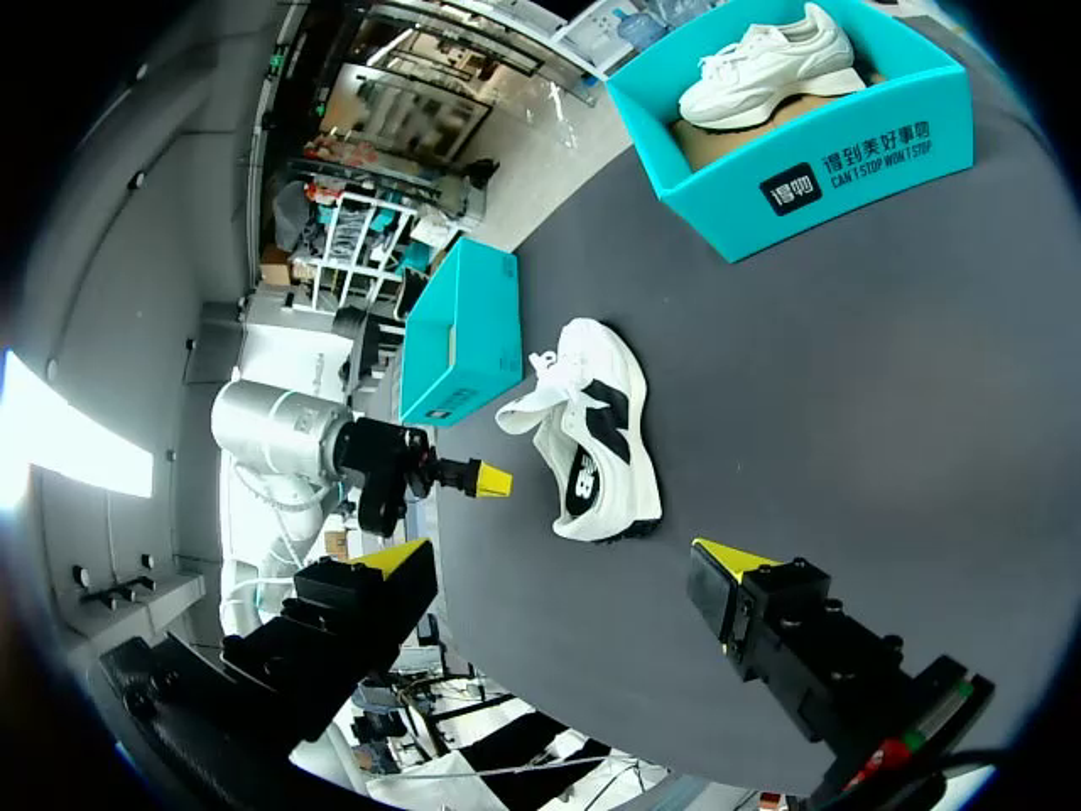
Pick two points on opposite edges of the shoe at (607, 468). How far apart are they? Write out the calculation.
True size ≈ 25.5 cm
Opposite edges: (546, 352), (641, 531)
Size in pixels = √((641 − 546)² + (531 − 352)²) = 203 px
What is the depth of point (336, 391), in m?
3.90
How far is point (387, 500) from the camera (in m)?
0.30
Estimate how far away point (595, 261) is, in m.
0.53
